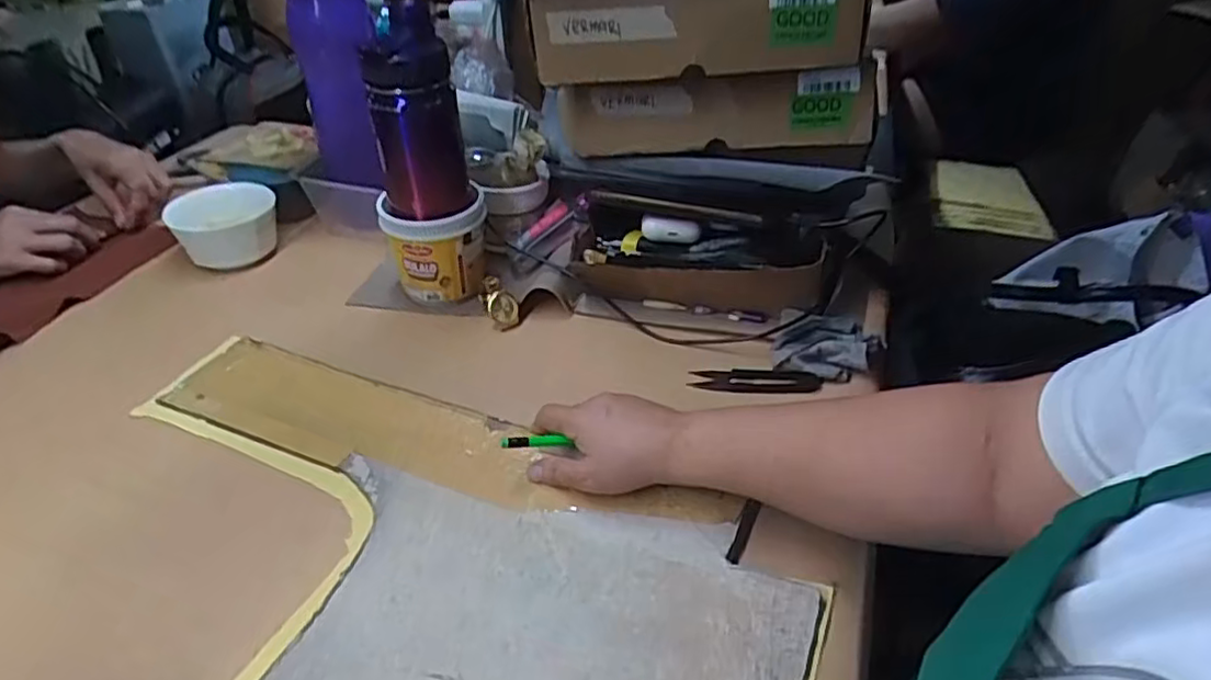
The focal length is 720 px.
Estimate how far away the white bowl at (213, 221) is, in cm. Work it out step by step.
Opposite edges: (162, 220), (277, 221)
Actual size ≈ 11.6 cm
Apparent size = √((277 - 162)² + (221 - 220)²) = 115 px
Distance from the camera = focal length × actual size / apparent size = 720 × 11.6 / 115 = 72.6 cm
